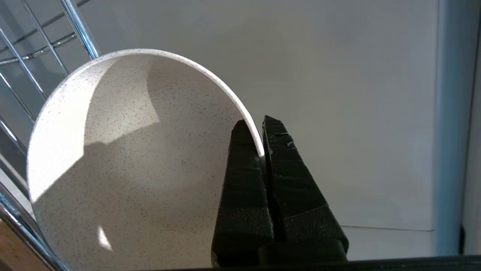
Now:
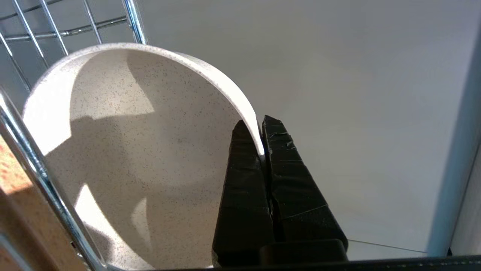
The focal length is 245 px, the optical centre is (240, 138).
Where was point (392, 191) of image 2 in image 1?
[385, 171]
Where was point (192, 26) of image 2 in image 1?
[158, 33]
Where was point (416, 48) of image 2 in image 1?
[379, 19]
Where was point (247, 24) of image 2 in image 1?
[209, 22]
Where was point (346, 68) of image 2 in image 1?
[313, 51]
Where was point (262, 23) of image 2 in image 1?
[223, 19]
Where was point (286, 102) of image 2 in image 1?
[261, 95]
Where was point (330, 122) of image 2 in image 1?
[308, 109]
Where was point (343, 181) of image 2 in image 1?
[333, 167]
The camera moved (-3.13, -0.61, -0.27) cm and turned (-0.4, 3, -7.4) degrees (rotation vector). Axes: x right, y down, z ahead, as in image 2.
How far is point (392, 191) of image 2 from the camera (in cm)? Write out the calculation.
Same point in image 1: (385, 171)
Lens distortion: small
Without the rotation = (385, 171) rotated by (0.4, -3, 7.4) degrees = (363, 185)
Shift in x = 363 − 392 = -29 px
Pixels from centre = 363 − 240 = 123 px
Depth = (focal length × move right − pixels from centre × move ahead) ÷ shift = (245 × (-3.13) − 123 × (-0.27)) ÷ (-29) = (-766.85 − (-33.21)) ÷ (-29) = -733.64 ÷ (-29) = 25.3 cm
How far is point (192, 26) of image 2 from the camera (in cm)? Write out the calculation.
Same point in image 1: (158, 33)
Lens distortion: small
Without the rotation = (158, 33) rotated by (0.4, -3, 7.4) degrees = (158, 18)
Shift in x = 158 − 192 = -34 px
Pixels from centre = 158 − 240 = -82 px
Depth = (focal length × move right − pixels from centre × move ahead) ÷ shift = (245 × (-3.13) − (-82) × (-0.27)) ÷ (-34) = (-766.85 − 22.14) ÷ (-34) = -788.99 ÷ (-34) = 23.2 cm
